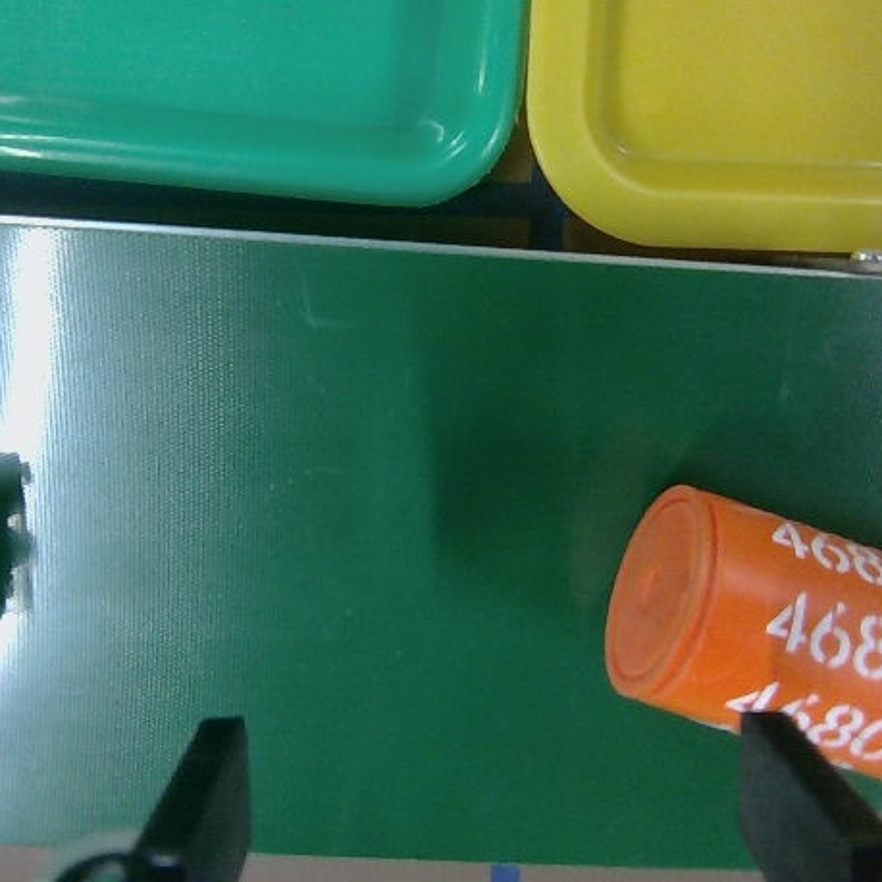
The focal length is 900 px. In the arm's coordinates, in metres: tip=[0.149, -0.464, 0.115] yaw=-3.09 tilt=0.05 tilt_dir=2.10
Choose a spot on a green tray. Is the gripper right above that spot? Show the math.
Green tray: pixel (309, 77)
Spot straight below the gripper: (468, 633)
Error right in the image: about -0.038 m
Error up in the image: about 0.138 m
Image right, in the arm's axes = (cos(yaw), sin(yaw)) = (cos(-3.09), sin(-3.09)) = (-0.999, -0.052)
Image up, in the arm's axes = (-sin(yaw), cos(yaw)) = (0.052, -0.999)
Move = error right * image right + error up * image up = -0.038 * (-0.999, -0.052) + 0.138 * (0.052, -0.999) = (0.045, -0.136) m
New position = tip + move = (0.149, -0.464) + (0.045, -0.136) = (0.194, -0.600) m
Distance to move = sqrt(0.045^2 + (-0.136)^2) = 0.143 m
Lined up (within 0.02 m)? 0.143 >= 0.02, so no
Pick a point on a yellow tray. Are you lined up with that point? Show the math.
Yellow tray: pixel (732, 103)
Spot straight below the gripper: (468, 633)
Error right in the image: about 0.080 m
Error up in the image: about 0.129 m
Image right, in the arm's axes = (cos(yaw), sin(yaw)) = (cos(-3.09), sin(-3.09)) = (-0.999, -0.052)
Image up, in the arm's axes = (-sin(yaw), cos(yaw)) = (0.052, -0.999)
Move = error right * image right + error up * image up = 0.080 * (-0.999, -0.052) + 0.129 * (0.052, -0.999) = (-0.073, -0.133) m
New position = tip + move = (0.149, -0.464) + (-0.073, -0.133) = (0.076, -0.597) m
Distance to move = sqrt((-0.073)^2 + (-0.133)^2) = 0.152 m
Lined up (within 0.02 m)? 0.152 >= 0.02, so no
